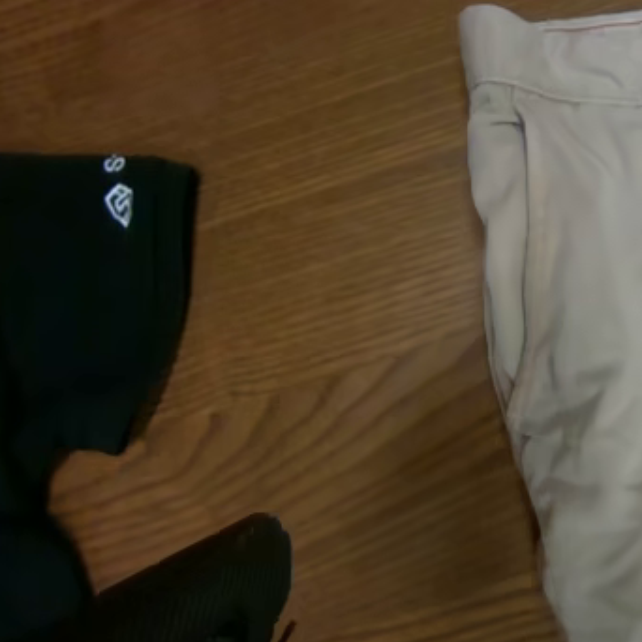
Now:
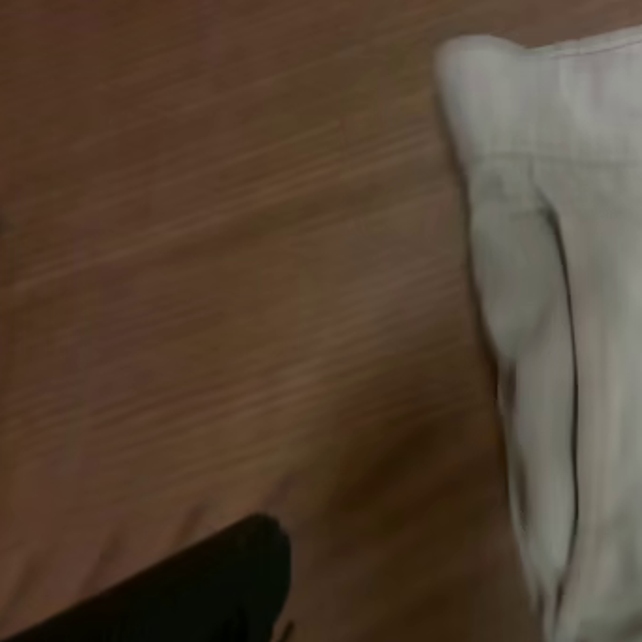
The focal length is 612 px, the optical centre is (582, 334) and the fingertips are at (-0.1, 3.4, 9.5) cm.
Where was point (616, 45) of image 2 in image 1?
[592, 26]
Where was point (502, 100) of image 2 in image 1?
[498, 46]
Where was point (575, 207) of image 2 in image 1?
[540, 125]
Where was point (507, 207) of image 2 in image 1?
[492, 116]
